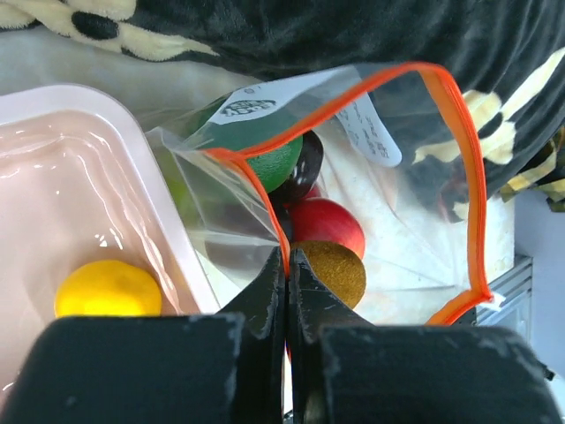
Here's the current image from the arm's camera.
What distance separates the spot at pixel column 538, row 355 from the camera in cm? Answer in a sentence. The depth of the spot at pixel column 538, row 355 is 76.0 cm.
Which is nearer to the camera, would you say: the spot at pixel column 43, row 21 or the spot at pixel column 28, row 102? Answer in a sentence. In the depth comparison of the spot at pixel column 43, row 21 and the spot at pixel column 28, row 102, the closer one is the spot at pixel column 28, row 102.
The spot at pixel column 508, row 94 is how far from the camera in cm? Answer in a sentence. In camera coordinates, the spot at pixel column 508, row 94 has a depth of 30.7 cm.
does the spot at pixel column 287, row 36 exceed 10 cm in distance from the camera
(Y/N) Y
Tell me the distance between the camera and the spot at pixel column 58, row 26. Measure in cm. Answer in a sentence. The spot at pixel column 58, row 26 sits 23.0 cm from the camera.
